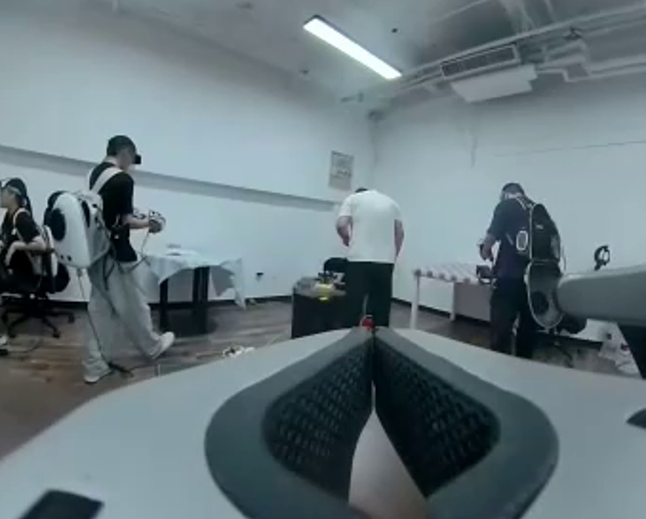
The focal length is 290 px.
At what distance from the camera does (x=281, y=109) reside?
9.239ft

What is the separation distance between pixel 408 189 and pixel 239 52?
247.7 cm

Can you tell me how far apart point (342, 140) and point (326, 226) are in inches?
42.72

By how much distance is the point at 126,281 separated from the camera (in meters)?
1.51

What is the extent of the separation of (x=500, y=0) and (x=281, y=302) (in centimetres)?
342.3

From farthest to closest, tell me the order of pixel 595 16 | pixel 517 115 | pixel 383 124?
1. pixel 383 124
2. pixel 517 115
3. pixel 595 16

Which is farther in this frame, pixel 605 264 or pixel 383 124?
pixel 383 124

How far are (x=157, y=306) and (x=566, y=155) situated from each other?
12.826 ft

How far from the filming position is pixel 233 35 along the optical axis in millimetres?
2305

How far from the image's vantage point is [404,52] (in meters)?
2.38

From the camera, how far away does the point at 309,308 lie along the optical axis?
2.24 m

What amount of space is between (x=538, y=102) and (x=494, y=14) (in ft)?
3.34

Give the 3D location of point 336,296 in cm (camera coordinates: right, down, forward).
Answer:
(9.8, 28.2, 222.4)

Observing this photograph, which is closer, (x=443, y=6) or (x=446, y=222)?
(x=443, y=6)

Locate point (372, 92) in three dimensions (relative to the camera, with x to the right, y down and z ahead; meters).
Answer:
(0.552, -1.942, 2.966)

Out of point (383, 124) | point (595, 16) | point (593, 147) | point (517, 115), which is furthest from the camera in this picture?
point (383, 124)

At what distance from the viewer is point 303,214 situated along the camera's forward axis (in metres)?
3.15

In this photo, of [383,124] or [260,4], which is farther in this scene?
[383,124]

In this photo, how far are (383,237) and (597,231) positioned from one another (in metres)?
2.03

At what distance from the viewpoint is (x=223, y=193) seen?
2.63 meters

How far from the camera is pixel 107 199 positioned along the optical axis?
1.28 metres

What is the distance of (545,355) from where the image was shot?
207.4cm

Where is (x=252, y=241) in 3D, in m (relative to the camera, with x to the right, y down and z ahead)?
(-0.694, -0.165, 2.863)
